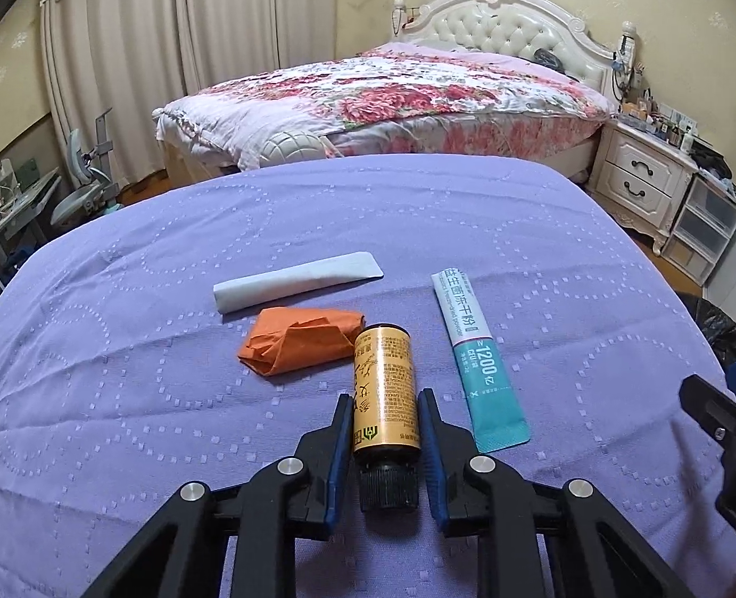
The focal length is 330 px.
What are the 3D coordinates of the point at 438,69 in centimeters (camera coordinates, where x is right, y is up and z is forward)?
(28.3, 99.2, 112.9)

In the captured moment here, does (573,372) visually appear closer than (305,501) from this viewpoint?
No

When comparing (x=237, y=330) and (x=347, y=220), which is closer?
(x=237, y=330)

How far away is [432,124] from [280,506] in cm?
65.0

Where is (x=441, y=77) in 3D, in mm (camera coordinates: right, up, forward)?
(220, 710, 846)

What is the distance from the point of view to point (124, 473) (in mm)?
106

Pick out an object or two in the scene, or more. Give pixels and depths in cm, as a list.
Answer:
- purple-covered tabletop [115,418]: 12.7 cm
- white packet [296,285]: 17.8 cm
- teal sachet [479,359]: 13.6 cm
- gold-labelled bottle [385,391]: 11.1 cm
- orange wrapper [296,346]: 14.0 cm

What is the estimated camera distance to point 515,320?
0.159 metres

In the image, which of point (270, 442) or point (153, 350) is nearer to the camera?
point (270, 442)

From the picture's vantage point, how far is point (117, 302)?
191mm

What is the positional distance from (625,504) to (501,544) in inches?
3.89

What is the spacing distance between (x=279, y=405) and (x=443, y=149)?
2.050ft

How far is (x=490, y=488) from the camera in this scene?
6.3 cm

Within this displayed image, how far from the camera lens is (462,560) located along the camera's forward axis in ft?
0.274

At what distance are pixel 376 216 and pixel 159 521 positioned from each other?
22.2 cm

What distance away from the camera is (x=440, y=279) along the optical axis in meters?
0.171

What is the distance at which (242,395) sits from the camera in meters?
0.138

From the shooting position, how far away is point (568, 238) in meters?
0.210
